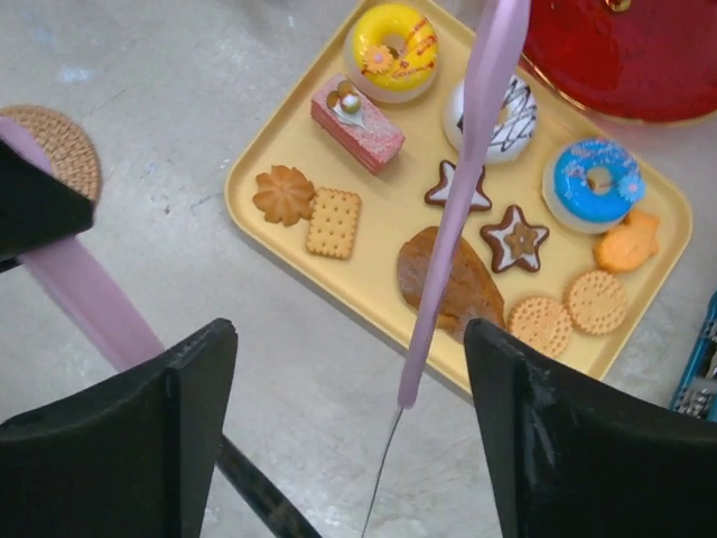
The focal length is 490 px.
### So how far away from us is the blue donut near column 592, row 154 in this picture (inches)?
13.5in

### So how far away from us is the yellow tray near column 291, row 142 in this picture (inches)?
14.0in

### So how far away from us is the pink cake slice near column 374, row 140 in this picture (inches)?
12.9in

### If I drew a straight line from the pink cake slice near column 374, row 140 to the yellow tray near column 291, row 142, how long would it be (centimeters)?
6.6cm

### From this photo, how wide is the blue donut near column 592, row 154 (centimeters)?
6.2cm

